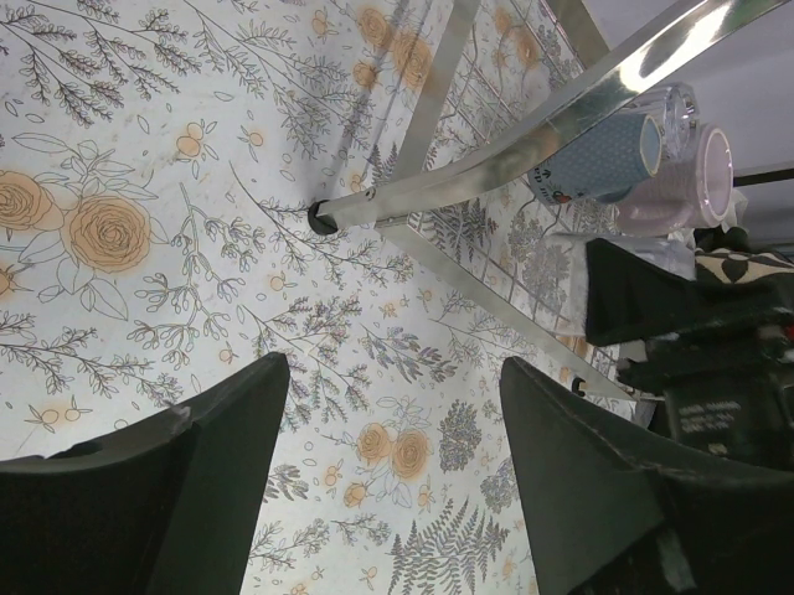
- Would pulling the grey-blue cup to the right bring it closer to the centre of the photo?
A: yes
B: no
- B
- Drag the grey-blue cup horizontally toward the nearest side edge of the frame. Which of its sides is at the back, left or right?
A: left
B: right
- A
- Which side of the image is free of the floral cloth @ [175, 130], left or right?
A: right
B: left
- A
